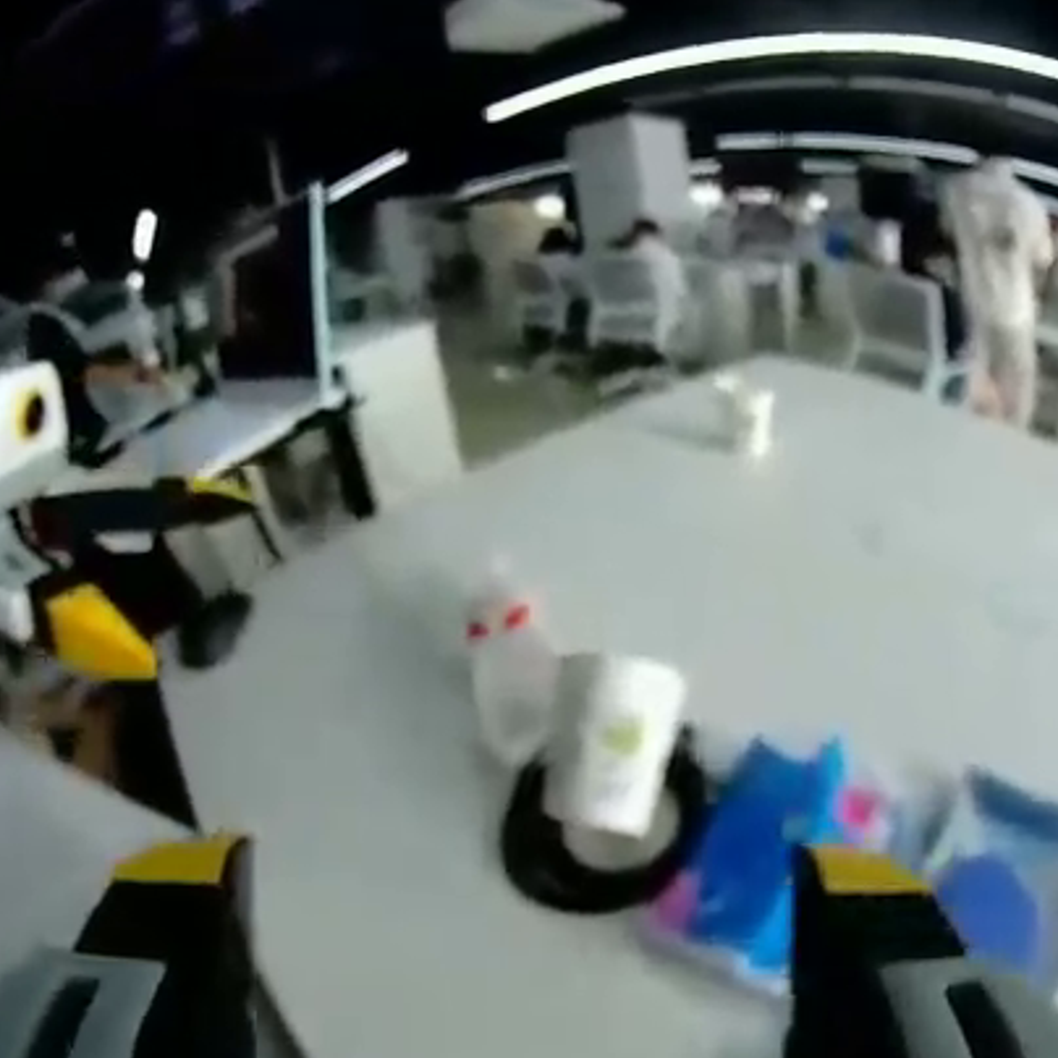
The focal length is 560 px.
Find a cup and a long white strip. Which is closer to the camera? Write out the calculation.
Cup: pixel (619, 708), depth: about 25.4 cm
Long white strip: pixel (391, 161), depth: about 383.3 cm
Depths: 25.4 < 383.3
Answer: cup
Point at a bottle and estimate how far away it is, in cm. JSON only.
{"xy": [514, 658], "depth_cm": 33.6}
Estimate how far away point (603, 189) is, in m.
3.65
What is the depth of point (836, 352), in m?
3.35
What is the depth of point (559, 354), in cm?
337.3
